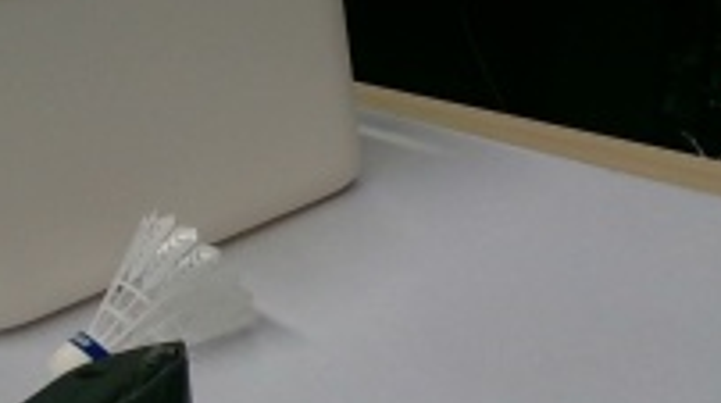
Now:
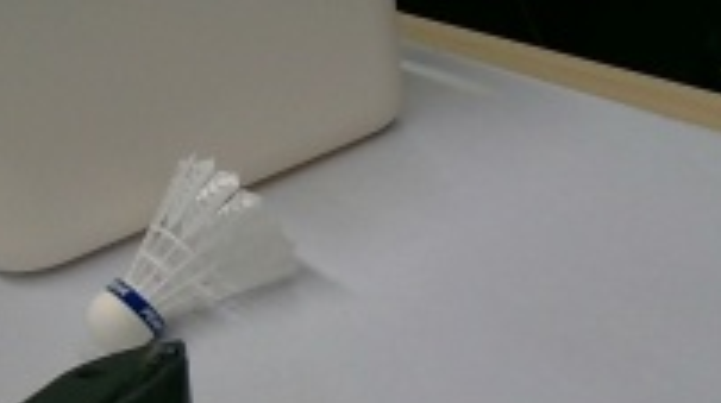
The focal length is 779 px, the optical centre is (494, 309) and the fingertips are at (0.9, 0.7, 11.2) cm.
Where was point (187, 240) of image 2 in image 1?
[147, 292]
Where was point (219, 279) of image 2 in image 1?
[179, 330]
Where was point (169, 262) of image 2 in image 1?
[130, 314]
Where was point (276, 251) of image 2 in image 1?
[235, 302]
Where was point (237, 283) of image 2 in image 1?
[197, 333]
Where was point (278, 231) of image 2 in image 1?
[236, 283]
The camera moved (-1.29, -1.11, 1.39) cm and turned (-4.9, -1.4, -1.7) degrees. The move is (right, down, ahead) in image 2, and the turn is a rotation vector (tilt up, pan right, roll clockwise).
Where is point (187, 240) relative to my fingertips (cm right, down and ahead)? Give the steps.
In image 1: (147, 292)
Lens distortion: small
With the camera's turn undone = (147, 292) rotated by (4.9, 1.4, 1.7) degrees = (169, 216)
Disparity in y = 216 − 240 = -24 px
Pixels from centre = 216 − 309 = -93 px
Depth = (focal length × move down − pixels from centre × move ahead) ÷ disparity = (779 × (-1.11) − (-93) × 1.39) ÷ (-24) = (-864.69 − (-129.27)) ÷ (-24) = -735.42 ÷ (-24) = 30.6 cm
Right of the camera = (x − centre x) × depth ÷ focal length = (187 − 494) × 30.6 ÷ 779 = -12.1 cm
Down from the camera = (y − centre y) × depth ÷ focal length = (240 − 309) × 30.6 ÷ 779 = -2.7 cm
From the fingertips = (right, down, depth) − fingertips = (-12.1, -2.7, 30.6) − (0.9, 0.7, 11.2) = (-13.0, -3.4, 19.4) cm
If I closed now, would that point be between the fingertips? no
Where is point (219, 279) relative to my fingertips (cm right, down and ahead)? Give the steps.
In image 1: (179, 330)
Lens distortion: small
With the camera's turn undone = (179, 330) rotated by (4.9, 1.4, 1.7) degrees = (201, 254)
Disparity in y = 254 − 279 = -25 px
Pixels from centre = 254 − 309 = -55 px
Depth = (focal length × move down − pixels from centre × move ahead) ÷ disparity = (779 × (-1.11) − (-55) × 1.39) ÷ (-25) = (-864.69 − (-76.45)) ÷ (-25) = -788.24 ÷ (-25) = 31.5 cm
Right of the camera = (x − centre x) × depth ÷ focal length = (219 − 494) × 31.5 ÷ 779 = -11.1 cm
Down from the camera = (y − centre y) × depth ÷ focal length = (279 − 309) × 31.5 ÷ 779 = -1.2 cm
From the fingertips = (right, down, depth) − fingertips = (-11.1, -1.2, 31.5) − (0.9, 0.7, 11.2) = (-12.0, -1.9, 20.3) cm
If I closed now, would that point be between the fingertips? no
